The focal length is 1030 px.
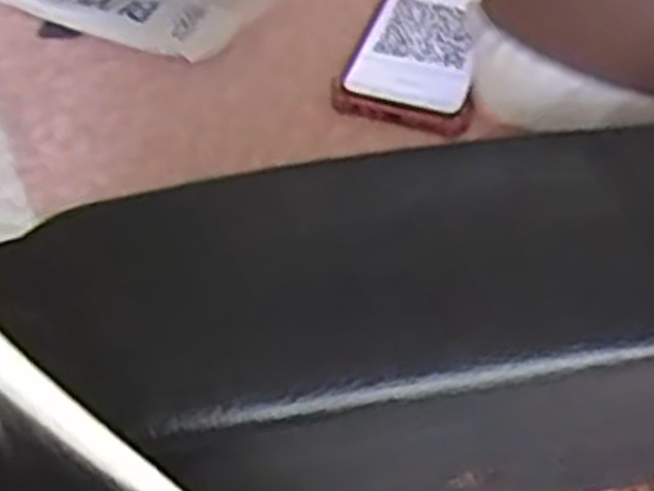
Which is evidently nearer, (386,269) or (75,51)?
(386,269)

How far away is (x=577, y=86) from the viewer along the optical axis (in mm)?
306

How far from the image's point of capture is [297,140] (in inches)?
22.72

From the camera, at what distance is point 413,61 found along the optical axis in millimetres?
596

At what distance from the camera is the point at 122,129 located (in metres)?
0.579

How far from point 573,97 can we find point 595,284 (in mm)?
113

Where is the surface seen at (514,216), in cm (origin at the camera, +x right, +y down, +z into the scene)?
(4.0, -0.6, 21.8)

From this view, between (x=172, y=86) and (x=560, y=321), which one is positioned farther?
(x=172, y=86)

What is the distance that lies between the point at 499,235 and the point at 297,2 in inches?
17.44

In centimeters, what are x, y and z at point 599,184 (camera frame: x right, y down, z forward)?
(6.0, -1.3, 22.5)

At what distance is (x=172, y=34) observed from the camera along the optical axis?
1.933 ft

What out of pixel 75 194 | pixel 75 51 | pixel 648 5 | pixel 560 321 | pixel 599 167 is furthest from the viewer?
pixel 75 51

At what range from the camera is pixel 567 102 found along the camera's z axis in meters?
0.308

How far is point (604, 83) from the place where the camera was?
0.306 metres

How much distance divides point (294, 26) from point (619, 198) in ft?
1.379

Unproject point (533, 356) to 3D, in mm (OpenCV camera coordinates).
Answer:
(40, 21, 202)

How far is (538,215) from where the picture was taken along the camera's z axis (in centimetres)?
21.8

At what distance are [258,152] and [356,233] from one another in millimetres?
368

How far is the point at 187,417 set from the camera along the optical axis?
0.199 meters

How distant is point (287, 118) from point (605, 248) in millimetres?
385

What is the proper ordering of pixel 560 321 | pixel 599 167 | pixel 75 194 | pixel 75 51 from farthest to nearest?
pixel 75 51
pixel 75 194
pixel 599 167
pixel 560 321

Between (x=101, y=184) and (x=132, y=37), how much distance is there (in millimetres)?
95
